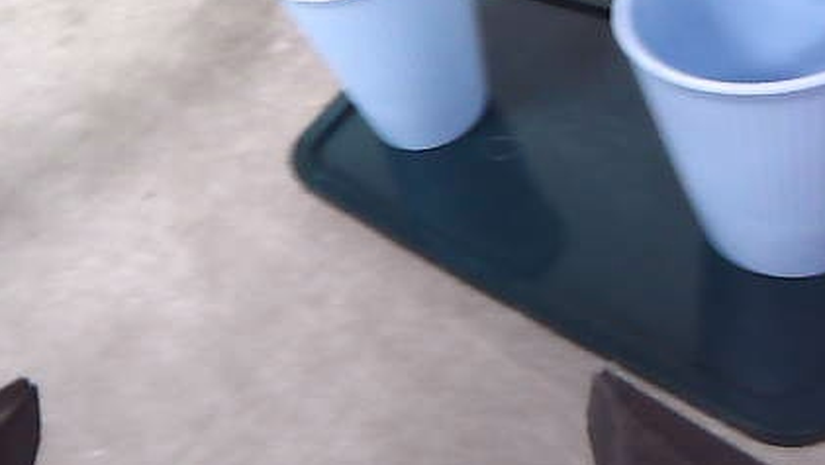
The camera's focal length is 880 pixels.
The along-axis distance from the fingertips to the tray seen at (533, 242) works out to 0.222 m.
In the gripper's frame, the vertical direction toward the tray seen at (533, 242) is down.
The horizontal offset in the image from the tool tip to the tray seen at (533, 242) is 0.089 m to the right.
